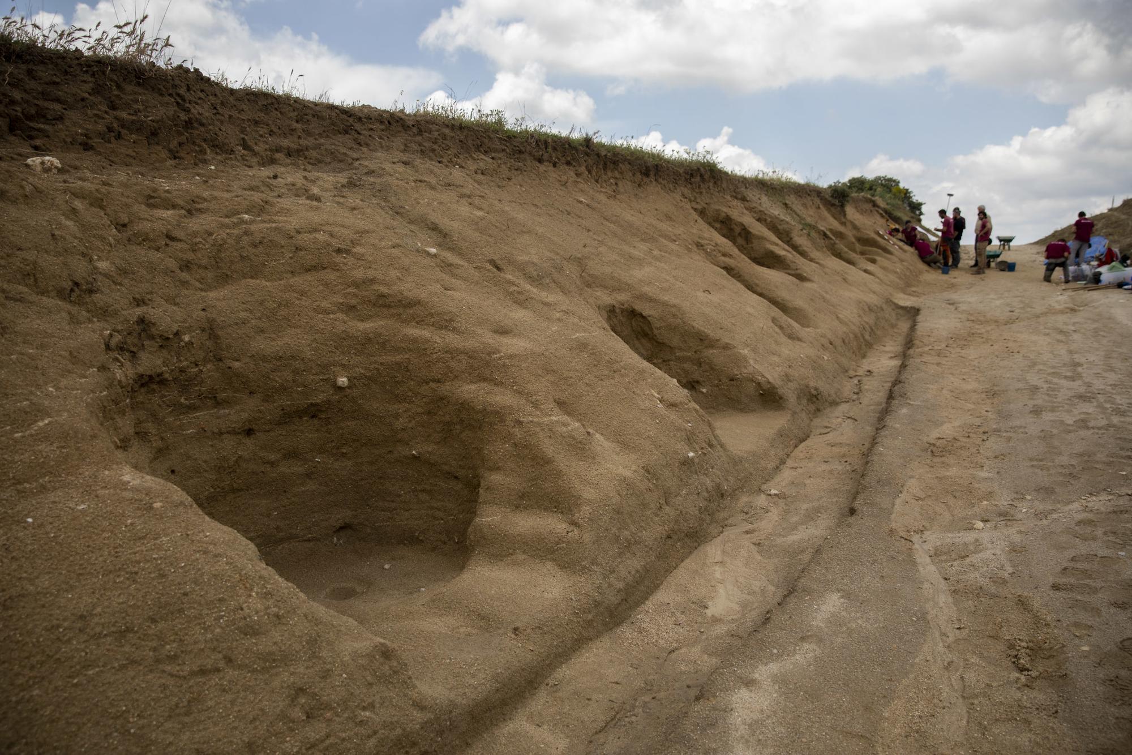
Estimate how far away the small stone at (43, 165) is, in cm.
367.2
